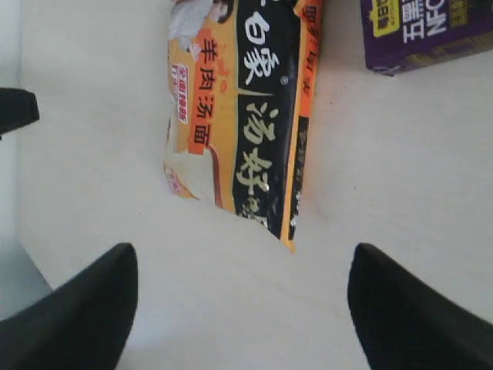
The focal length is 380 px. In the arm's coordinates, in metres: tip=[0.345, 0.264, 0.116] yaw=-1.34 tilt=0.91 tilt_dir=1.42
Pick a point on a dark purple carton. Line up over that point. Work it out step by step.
Dark purple carton: pixel (410, 34)
Where the gripper would land: (415, 224)
Error right in the image ≈ 0.007 m
Error up in the image ≈ 0.089 m
Image right, in the arm's axes = (cos(yaw), sin(yaw)) = (cos(-1.34), sin(-1.34)) = (0.229, -0.973)
Image up, in the arm's axes = (-sin(yaw), cos(yaw)) = (0.973, 0.229)
Move = error right * image right + error up * image up = 0.007 * (0.229, -0.973) + 0.089 * (0.973, 0.229) = (0.088, 0.014) m
New position = tip + move = (0.345, 0.264) + (0.088, 0.014) = (0.433, 0.278) m
Length of the move = sqrt(0.088^2 + 0.014^2) = 0.089 m
Already lined up (within 0.02 m)? 0.089 >= 0.02, so no
